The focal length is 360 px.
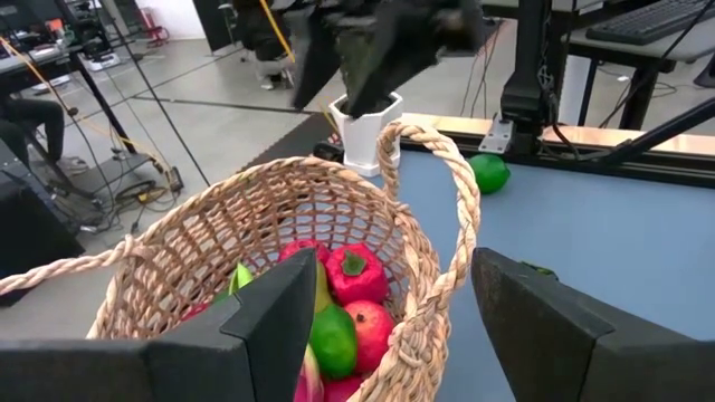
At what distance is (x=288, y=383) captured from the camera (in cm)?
8.1

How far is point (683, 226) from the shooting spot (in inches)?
20.28

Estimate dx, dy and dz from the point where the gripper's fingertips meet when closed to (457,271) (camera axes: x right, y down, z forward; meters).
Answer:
(0.037, 0.014, 0.067)

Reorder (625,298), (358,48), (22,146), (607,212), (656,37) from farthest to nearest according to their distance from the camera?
(22,146), (656,37), (607,212), (625,298), (358,48)

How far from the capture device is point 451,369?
1.333ft

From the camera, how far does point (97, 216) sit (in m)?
2.393

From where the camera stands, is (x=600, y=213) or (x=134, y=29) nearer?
(x=600, y=213)

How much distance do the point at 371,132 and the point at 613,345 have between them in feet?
2.132

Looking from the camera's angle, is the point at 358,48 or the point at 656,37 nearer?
the point at 358,48

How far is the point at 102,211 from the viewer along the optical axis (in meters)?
2.430

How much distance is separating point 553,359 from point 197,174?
294.3 centimetres

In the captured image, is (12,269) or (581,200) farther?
(12,269)

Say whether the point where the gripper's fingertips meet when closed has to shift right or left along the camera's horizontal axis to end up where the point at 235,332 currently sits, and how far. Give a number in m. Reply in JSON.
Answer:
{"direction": "left", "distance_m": 0.031}

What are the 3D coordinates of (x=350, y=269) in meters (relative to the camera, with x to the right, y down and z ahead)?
(-0.012, 0.078, 0.433)

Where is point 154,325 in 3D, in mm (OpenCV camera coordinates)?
(-209, 123, 365)

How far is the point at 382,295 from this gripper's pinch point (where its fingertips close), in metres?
0.348

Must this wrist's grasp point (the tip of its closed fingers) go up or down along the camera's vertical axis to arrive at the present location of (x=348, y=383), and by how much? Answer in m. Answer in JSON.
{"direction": "down", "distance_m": 0.156}

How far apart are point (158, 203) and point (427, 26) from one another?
2.651 meters

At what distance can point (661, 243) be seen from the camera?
0.496 metres

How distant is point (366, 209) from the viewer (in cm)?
40.5

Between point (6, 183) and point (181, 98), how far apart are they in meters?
2.645

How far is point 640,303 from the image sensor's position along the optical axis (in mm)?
431

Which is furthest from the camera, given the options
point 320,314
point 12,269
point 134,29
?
point 134,29

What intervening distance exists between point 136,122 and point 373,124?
3.867 meters

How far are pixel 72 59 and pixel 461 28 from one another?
9.959 feet

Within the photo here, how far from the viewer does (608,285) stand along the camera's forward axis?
45.8cm

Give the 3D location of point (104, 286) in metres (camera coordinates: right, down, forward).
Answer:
(-1.370, 0.439, 1.915)
